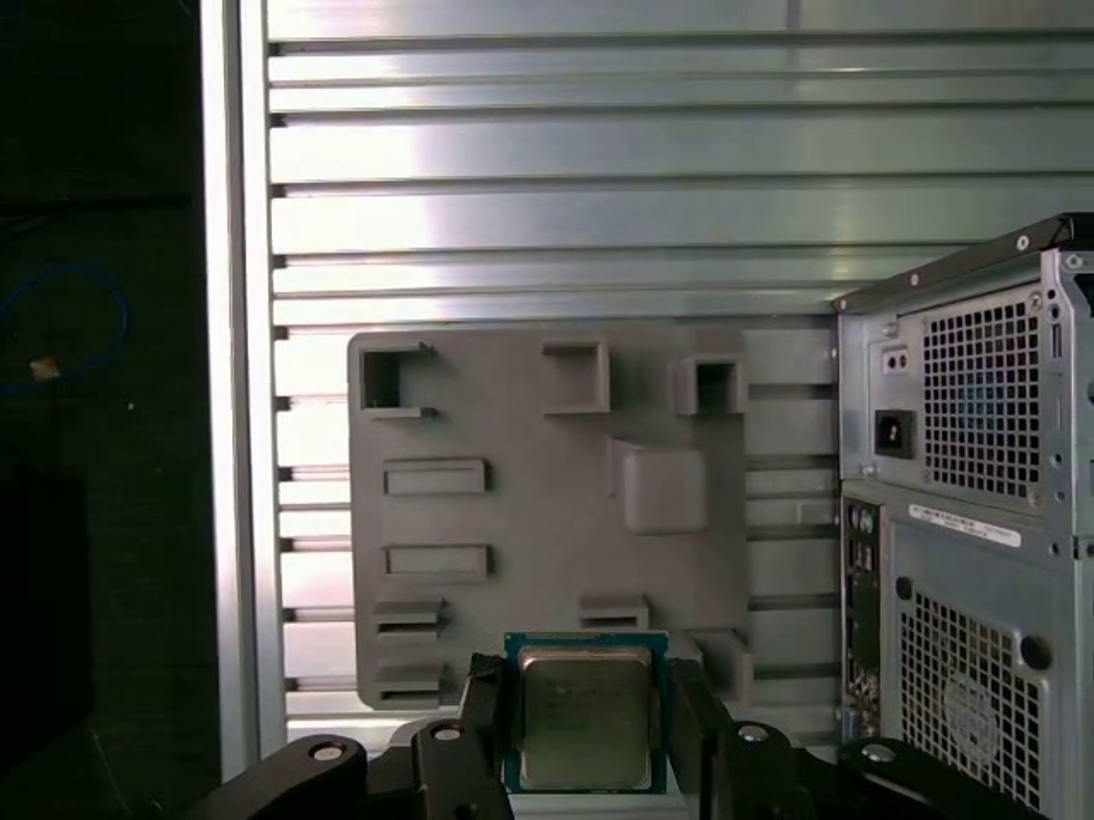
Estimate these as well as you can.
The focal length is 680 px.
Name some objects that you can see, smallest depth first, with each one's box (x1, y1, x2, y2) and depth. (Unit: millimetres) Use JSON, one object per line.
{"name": "metal computer case", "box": [834, 214, 1094, 818], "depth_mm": 283}
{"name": "gray plastic board", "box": [349, 321, 747, 709], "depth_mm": 373}
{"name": "blue cable", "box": [0, 263, 130, 396], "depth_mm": 1229}

